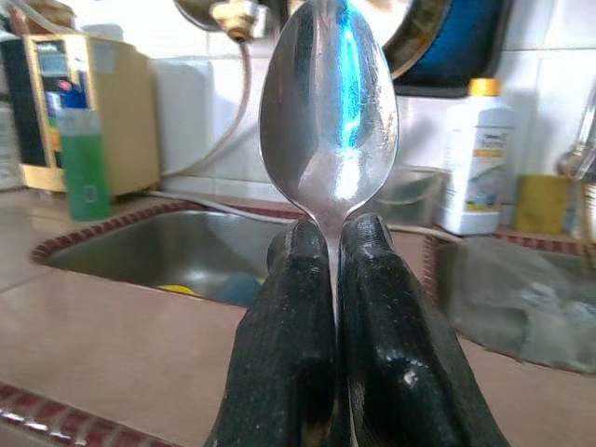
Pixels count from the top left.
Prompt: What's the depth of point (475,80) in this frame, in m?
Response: 0.541

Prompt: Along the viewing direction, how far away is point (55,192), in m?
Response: 0.731

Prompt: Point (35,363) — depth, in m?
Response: 0.263

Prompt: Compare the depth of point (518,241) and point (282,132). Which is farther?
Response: point (518,241)

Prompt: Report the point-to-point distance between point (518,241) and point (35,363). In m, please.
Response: 0.605

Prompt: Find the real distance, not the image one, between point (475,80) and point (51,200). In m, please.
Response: 0.770

